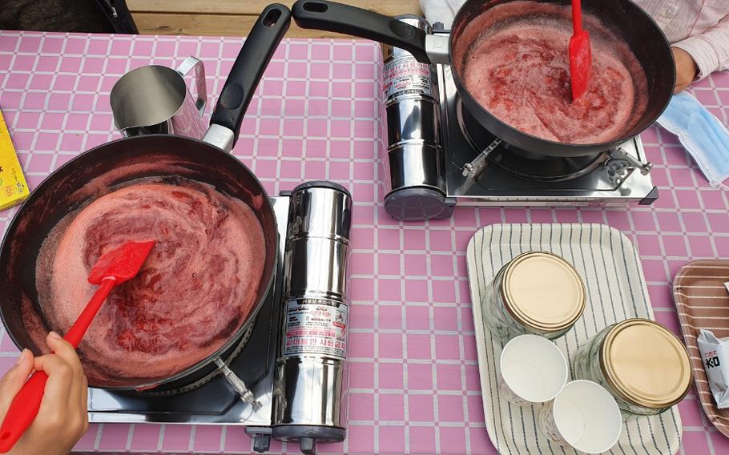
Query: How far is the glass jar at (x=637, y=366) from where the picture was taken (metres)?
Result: 0.599 m.
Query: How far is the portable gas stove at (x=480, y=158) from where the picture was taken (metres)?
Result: 0.709 m.
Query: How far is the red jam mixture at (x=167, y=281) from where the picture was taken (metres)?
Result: 0.617 m.
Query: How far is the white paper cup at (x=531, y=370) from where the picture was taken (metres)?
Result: 0.629 m.
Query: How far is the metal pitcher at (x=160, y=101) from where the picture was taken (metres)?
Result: 0.740 m.
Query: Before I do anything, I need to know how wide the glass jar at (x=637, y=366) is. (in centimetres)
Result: 9.3 cm.
